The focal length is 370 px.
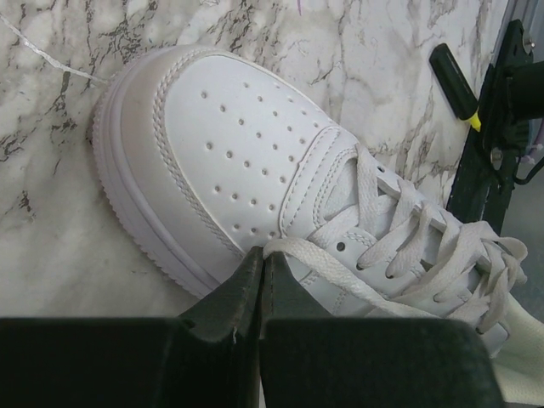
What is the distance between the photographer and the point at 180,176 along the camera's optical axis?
0.134 m

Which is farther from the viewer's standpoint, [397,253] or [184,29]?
[184,29]

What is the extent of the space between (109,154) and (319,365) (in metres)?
0.134

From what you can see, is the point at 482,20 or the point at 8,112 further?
the point at 482,20

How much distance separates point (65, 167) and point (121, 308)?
0.215ft

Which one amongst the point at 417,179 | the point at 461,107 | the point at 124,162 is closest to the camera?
the point at 124,162

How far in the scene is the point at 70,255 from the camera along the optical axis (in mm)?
154

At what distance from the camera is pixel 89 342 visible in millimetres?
33

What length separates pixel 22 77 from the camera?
14.3 centimetres

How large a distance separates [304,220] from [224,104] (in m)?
0.054

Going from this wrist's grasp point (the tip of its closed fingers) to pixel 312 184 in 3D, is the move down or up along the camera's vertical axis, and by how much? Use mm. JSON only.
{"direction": "up", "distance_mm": 28}

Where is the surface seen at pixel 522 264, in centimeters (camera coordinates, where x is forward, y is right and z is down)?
(48.0, 33.8, 8.2)

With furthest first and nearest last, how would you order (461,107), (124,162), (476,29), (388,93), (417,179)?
(476,29)
(461,107)
(417,179)
(388,93)
(124,162)

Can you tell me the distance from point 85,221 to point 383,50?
0.805 feet

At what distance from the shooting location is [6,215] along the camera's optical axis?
141mm

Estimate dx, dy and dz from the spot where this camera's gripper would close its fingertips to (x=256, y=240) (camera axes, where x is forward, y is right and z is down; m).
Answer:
(-0.001, -0.004, -0.006)

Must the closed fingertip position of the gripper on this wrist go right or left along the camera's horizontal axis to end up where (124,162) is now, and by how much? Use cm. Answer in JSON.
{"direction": "left", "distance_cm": 5.3}

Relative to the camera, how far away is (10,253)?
0.141m

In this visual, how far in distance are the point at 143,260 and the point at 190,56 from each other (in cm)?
9.3

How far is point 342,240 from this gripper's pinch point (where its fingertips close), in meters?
0.033

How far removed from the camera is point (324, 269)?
140 mm

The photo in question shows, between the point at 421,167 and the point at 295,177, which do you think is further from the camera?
the point at 421,167

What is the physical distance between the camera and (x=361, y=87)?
0.269 metres

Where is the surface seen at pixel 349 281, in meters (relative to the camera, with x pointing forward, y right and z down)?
(0.142, 0.030, 0.030)

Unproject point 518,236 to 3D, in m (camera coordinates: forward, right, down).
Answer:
(0.468, 0.325, 0.043)

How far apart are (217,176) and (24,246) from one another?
0.264 ft

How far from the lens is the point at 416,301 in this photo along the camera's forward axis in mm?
156
